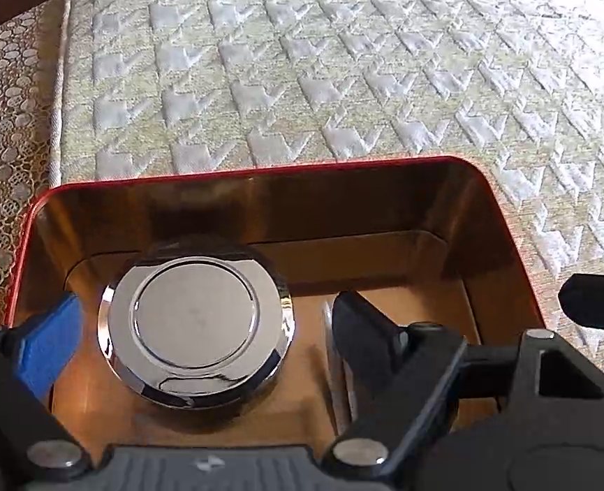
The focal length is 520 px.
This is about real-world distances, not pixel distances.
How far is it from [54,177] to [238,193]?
12.9 centimetres

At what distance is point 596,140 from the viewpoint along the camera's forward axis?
1.023ft

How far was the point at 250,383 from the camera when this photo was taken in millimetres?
186

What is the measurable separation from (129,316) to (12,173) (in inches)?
5.86

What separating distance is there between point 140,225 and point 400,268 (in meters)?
0.122

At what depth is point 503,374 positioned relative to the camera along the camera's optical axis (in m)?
0.092

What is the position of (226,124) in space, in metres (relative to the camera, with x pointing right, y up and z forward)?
(-0.044, 0.070, 0.298)

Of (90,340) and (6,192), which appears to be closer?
(90,340)

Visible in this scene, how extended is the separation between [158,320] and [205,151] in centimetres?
12.3

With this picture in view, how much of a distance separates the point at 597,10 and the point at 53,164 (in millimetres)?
490

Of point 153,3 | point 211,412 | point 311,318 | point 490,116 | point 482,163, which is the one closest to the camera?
point 211,412

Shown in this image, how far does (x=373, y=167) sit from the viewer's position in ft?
0.668

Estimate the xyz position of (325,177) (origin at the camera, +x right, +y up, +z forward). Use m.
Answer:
(0.010, 0.027, 0.206)

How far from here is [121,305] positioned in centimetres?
19.5

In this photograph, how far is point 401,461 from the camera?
0.211 feet

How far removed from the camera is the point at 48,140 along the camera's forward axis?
29.1cm

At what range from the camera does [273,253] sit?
24.2 centimetres

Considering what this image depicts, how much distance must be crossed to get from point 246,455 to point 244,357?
0.420ft

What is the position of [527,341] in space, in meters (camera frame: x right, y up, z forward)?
(0.044, -0.019, 0.093)

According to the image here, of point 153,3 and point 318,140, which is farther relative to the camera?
point 153,3

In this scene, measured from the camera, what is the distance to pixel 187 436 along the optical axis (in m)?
0.200

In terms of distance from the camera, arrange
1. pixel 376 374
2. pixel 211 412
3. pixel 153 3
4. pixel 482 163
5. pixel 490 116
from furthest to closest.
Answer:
pixel 153 3 > pixel 490 116 > pixel 482 163 > pixel 211 412 > pixel 376 374

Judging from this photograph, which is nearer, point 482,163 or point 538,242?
point 538,242
